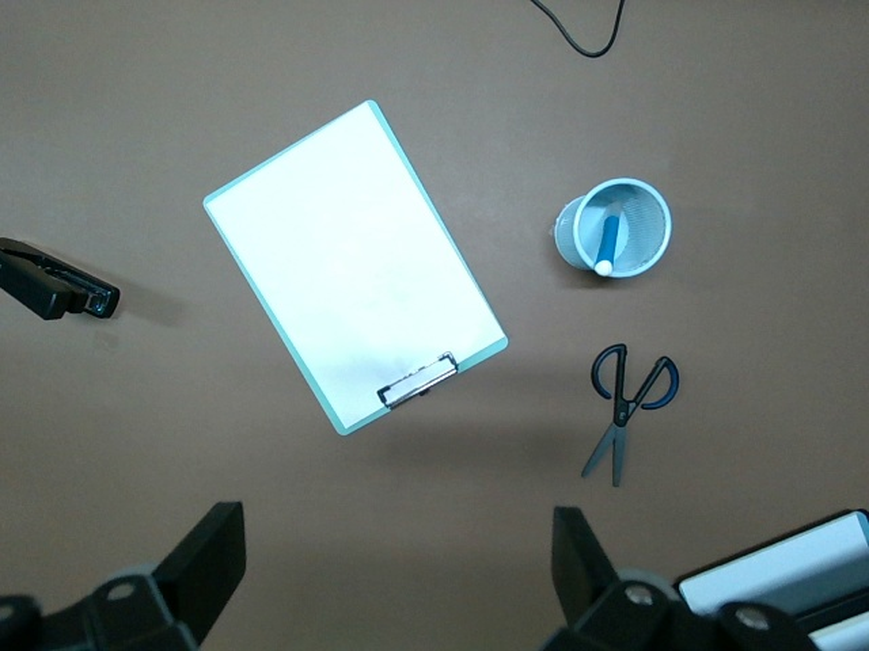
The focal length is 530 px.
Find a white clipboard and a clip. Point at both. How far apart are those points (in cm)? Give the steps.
White clipboard: at (336, 236), depth ~ 58.0 cm
Clip: at (414, 385), depth ~ 59.0 cm
Gap in the image plane ~ 18.7 cm
Depth gap = 59.0 - 58.0 = 1.0 cm
Distance = sqrt(gap in the image plane**2 + depth gap**2) = sqrt(18.7**2 + 1.0**2) = 18.7 cm
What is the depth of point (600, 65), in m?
0.555
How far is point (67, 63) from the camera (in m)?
0.571
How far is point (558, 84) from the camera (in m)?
0.559
